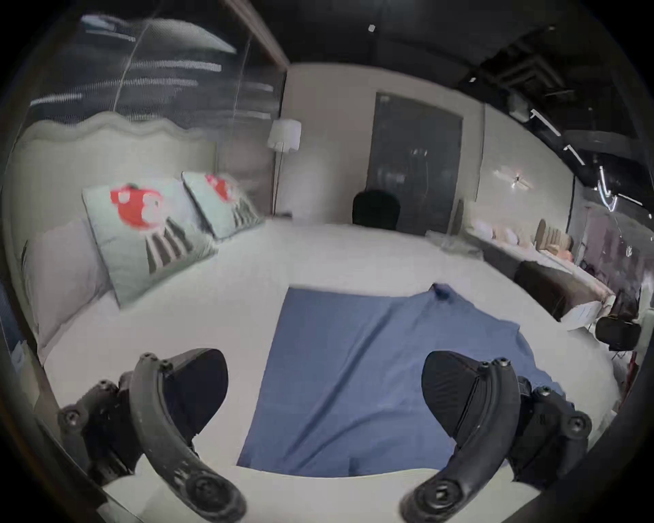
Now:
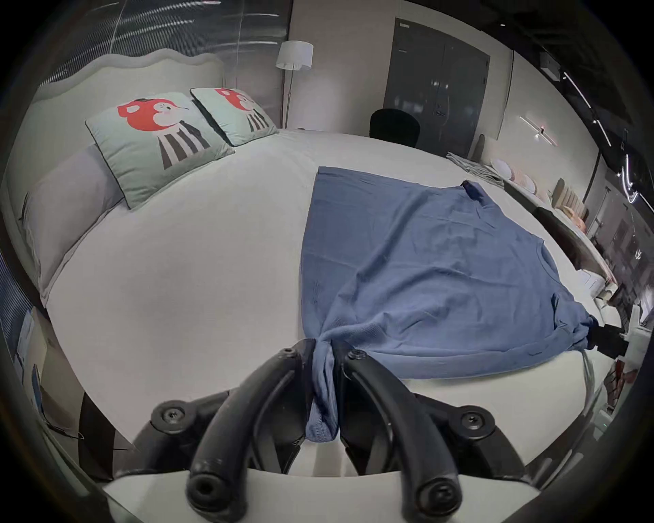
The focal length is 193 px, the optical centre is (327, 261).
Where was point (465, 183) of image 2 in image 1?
[433, 286]
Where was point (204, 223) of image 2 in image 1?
[184, 349]
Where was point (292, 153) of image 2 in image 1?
[269, 259]
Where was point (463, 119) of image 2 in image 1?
[441, 187]
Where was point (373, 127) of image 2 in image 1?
[355, 211]
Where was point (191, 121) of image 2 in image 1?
[178, 218]
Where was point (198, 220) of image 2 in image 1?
[179, 345]
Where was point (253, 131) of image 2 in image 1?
[238, 226]
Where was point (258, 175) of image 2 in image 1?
[233, 292]
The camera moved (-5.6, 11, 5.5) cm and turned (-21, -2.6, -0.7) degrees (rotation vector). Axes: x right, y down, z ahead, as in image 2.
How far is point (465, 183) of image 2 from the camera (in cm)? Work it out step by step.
Match in image 1: (433, 286)
Lens distortion: too large to triangulate
Depth by eye ≈ 42.3 cm
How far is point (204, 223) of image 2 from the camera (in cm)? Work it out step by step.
Match in image 1: (184, 349)
Lens distortion: too large to triangulate
Depth by eye ≈ 26.0 cm
